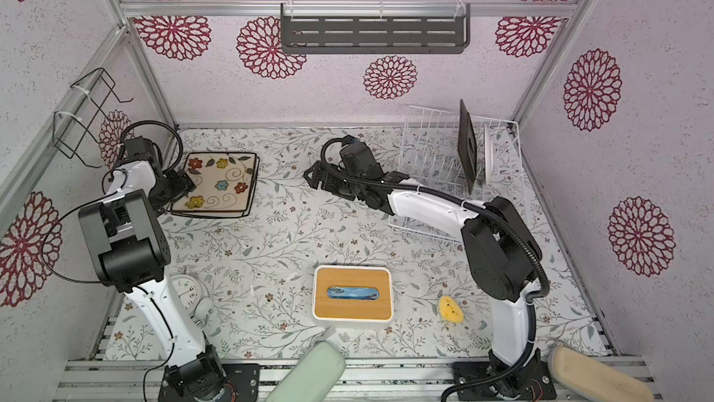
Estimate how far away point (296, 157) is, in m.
1.154
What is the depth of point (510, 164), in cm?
114.2
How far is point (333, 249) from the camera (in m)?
0.952
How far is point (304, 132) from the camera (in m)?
1.229
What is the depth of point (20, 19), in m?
0.656
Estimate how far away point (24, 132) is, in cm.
66.8
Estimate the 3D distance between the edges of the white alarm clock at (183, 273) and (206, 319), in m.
0.120
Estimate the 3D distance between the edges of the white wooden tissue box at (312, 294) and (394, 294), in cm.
18.5
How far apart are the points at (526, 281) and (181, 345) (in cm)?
57.8
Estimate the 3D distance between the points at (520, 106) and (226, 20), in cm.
96.6
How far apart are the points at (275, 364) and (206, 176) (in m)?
0.539
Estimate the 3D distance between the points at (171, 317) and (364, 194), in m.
0.406
